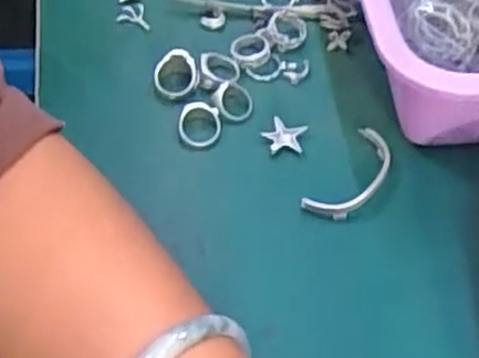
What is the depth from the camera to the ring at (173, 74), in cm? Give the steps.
Edges: (176, 48), (176, 101)
Real span parallel to the image plane ≈ 3.0 cm
Span in pixels = 101 - 48 = 53 px
Focal length ≈ 740 px
Depth = focal length × real span / span in pixels = 740 × 3.0 / 53 = 41.9 cm
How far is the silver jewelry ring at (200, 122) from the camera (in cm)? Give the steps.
Edges: (200, 101), (200, 149)
Real span parallel to the image plane ≈ 2.7 cm
Span in pixels = 149 - 101 = 48 px
Depth = focal length × real span / span in pixels = 740 × 2.7 / 48 = 41.6 cm
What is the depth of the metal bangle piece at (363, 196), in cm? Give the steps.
Edges: (382, 136), (317, 216)
Real span parallel to the image plane ≈ 5.5 cm
Span in pixels = √((382 - 317)² + (216 - 136)²) = 103 px
Depth = focal length × real span / span in pixels = 740 × 5.5 / 103 = 39.5 cm
